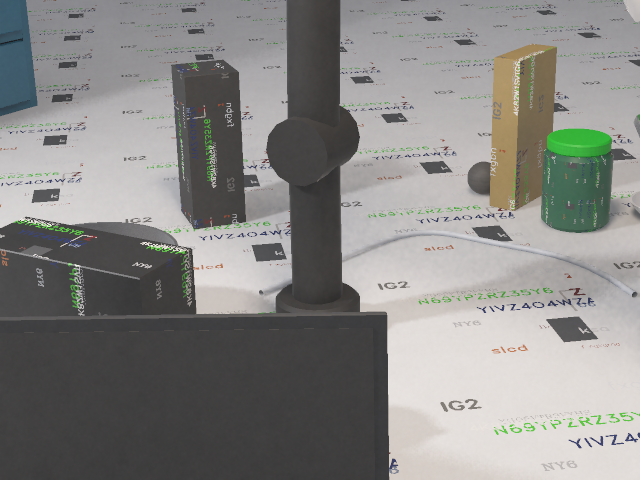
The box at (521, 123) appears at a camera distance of 1.45 m.
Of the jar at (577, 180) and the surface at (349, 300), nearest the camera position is the surface at (349, 300).
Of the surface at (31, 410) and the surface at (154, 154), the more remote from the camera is the surface at (154, 154).
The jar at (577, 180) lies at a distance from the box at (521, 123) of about 0.11 m.
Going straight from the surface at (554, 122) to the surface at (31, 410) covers 1.28 m.
